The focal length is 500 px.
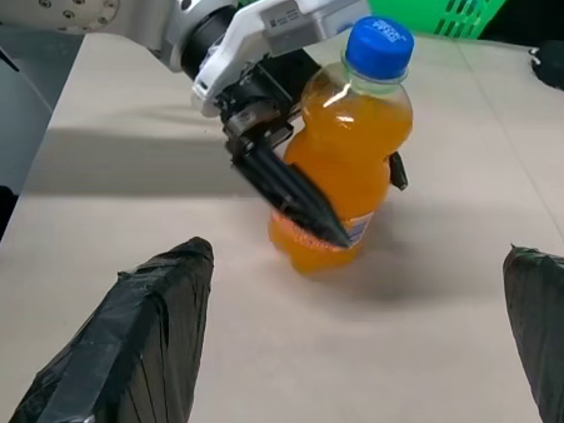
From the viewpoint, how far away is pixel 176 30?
27.3 cm

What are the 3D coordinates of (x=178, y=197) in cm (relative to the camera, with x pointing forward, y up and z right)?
(33.5, 0.9, -6.9)

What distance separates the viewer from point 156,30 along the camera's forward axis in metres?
0.280

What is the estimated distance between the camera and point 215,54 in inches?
9.82

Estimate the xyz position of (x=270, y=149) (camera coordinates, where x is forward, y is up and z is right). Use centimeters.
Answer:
(24.9, 3.1, -0.5)

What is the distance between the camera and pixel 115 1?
0.265 metres

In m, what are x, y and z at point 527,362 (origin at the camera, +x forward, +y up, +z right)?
(0.089, -0.028, 0.046)

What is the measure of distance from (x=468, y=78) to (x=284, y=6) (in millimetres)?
341

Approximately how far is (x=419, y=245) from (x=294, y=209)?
0.416 feet

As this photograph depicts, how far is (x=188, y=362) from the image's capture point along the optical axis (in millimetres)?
87

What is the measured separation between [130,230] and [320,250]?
0.123 meters

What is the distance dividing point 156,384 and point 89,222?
26.6 cm

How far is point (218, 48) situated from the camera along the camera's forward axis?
0.250 meters

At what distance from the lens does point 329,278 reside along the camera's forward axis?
307mm

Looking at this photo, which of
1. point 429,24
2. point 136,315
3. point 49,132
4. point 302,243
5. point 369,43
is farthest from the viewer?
point 429,24

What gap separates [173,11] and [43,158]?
0.487 ft

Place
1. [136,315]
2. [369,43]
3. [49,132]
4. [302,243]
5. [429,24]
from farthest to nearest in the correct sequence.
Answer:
[429,24], [49,132], [302,243], [369,43], [136,315]

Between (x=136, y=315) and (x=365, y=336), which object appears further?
(x=365, y=336)

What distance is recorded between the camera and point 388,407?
0.256 metres

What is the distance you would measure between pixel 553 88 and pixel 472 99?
11.3cm

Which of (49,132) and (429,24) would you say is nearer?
(49,132)

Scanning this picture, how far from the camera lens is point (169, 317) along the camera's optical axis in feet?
0.244

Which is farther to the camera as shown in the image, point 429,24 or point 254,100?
point 429,24
